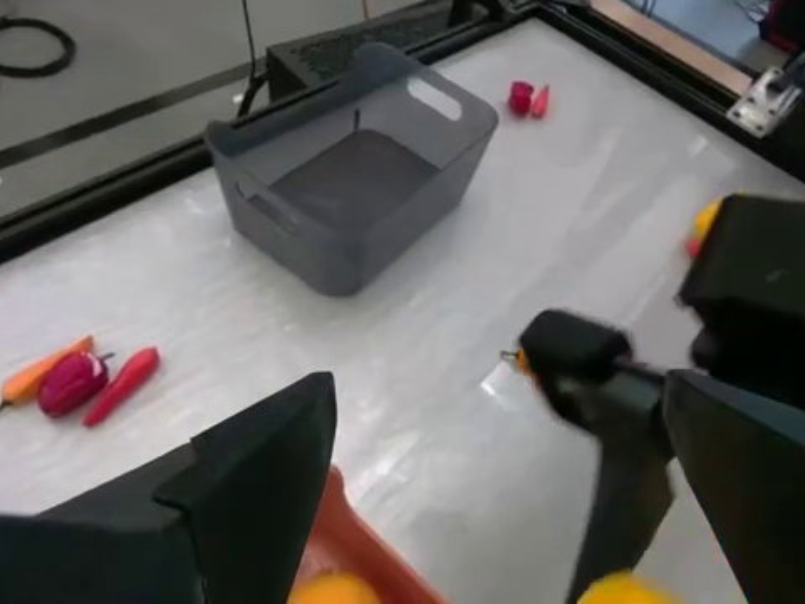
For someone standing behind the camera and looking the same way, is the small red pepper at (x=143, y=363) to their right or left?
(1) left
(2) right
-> (1)
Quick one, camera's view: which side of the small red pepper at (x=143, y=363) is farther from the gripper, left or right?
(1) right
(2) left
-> (2)
